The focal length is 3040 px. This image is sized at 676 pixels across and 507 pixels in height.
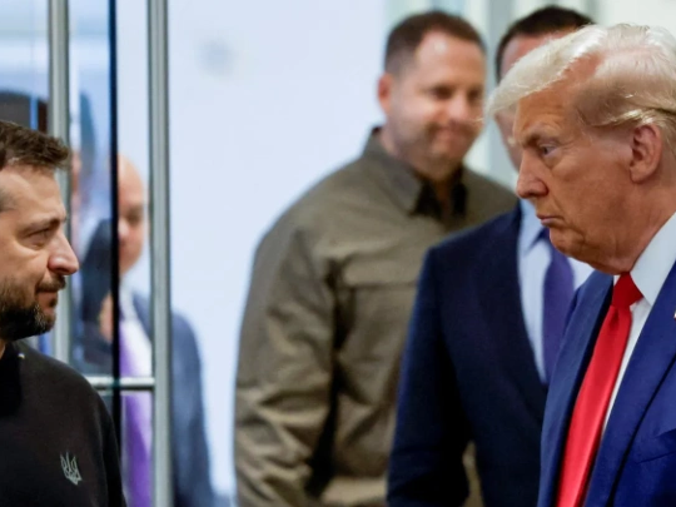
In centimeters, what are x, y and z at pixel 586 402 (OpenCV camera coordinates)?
(36, 21, 436)

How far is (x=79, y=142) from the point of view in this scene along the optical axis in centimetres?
667

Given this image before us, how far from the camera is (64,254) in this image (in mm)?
4438

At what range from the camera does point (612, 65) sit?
4305mm

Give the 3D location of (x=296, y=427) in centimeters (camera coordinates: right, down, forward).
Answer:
(-9, 39, 674)

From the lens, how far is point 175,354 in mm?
6884

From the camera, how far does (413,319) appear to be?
19.3 feet

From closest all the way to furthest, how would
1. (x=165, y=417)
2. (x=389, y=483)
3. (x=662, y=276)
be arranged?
(x=662, y=276) → (x=389, y=483) → (x=165, y=417)

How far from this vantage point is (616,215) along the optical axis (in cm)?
425

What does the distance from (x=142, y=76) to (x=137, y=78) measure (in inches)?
0.5

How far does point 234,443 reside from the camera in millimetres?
6869

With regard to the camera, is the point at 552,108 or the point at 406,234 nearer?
the point at 552,108

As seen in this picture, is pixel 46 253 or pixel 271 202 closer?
pixel 46 253

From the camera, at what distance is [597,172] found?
4.28m

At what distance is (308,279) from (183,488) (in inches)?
22.1

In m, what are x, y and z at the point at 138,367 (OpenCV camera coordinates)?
(-0.45, 0.26, 6.82)

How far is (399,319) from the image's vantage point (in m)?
6.82

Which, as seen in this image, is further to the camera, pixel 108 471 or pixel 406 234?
pixel 406 234

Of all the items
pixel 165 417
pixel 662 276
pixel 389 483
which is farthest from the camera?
pixel 165 417

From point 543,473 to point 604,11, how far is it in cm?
285

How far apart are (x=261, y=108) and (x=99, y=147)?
440mm

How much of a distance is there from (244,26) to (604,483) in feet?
10.1

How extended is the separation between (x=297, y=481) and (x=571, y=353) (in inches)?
86.6
